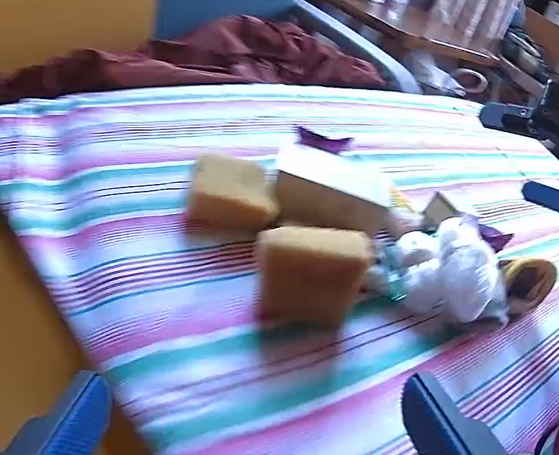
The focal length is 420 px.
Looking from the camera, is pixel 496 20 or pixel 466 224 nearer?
pixel 466 224

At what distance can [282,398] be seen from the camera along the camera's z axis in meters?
0.231

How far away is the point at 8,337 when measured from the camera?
8.20 inches

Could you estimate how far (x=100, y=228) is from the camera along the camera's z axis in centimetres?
28.8

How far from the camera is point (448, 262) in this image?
0.955 feet

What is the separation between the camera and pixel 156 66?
0.476 metres

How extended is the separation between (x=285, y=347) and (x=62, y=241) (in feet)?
0.575

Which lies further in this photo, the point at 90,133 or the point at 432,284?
the point at 90,133

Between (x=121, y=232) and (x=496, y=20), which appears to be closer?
(x=121, y=232)

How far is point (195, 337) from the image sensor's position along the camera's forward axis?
0.245 m

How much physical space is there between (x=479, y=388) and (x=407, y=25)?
1096mm

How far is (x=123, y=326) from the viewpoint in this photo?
0.780ft

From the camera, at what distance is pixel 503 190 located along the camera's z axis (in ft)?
1.721

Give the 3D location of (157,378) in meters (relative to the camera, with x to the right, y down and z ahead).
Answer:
(-0.068, 0.085, 0.219)

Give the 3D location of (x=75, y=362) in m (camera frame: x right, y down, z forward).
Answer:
(-0.117, 0.076, 0.212)

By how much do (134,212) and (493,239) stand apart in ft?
0.990

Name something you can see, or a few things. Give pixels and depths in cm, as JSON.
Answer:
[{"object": "cream box", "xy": [328, 190], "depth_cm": 32.4}, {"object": "striped bedspread", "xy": [264, 395], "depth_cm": 22.9}, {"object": "white plastic bag", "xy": [454, 279], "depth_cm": 28.6}]

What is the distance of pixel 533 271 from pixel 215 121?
1.128 ft
